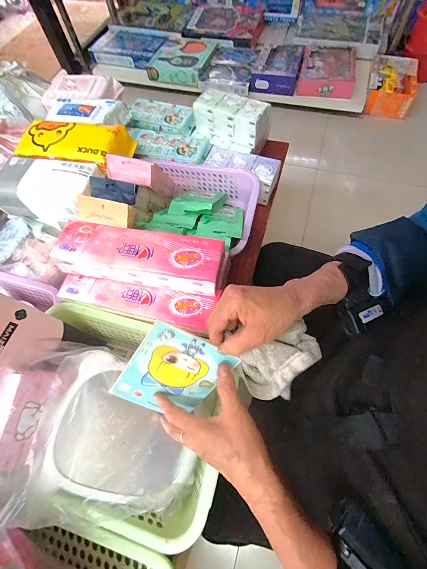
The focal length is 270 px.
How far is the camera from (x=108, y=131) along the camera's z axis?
1.805 feet

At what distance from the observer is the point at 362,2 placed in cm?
156.8

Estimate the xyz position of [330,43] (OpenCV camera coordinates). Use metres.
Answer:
(0.666, -1.373, 1.537)

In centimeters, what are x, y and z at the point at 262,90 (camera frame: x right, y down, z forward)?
(27.4, -106.7, 149.5)

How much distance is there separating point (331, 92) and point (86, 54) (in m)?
1.701

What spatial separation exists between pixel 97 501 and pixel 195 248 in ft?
1.148

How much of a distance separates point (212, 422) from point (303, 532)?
4.75 inches

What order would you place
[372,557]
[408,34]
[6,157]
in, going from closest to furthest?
[372,557]
[6,157]
[408,34]

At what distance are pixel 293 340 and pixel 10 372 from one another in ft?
1.106

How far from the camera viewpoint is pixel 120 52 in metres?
1.849

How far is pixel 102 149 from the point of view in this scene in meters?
0.537

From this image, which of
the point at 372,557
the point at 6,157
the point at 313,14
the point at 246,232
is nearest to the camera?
the point at 372,557

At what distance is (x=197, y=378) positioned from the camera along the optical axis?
0.335 meters

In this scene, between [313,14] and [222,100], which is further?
[313,14]

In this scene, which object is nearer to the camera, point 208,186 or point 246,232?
point 246,232

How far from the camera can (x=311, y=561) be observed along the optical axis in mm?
230

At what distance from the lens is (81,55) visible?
189.3cm

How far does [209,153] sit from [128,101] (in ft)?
5.804

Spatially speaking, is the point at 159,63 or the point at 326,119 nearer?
the point at 326,119

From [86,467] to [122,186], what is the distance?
1.384 ft

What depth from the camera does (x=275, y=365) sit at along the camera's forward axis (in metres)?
0.286

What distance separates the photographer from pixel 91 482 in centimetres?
33.4

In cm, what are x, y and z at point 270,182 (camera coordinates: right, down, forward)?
(12.3, -21.9, 58.2)
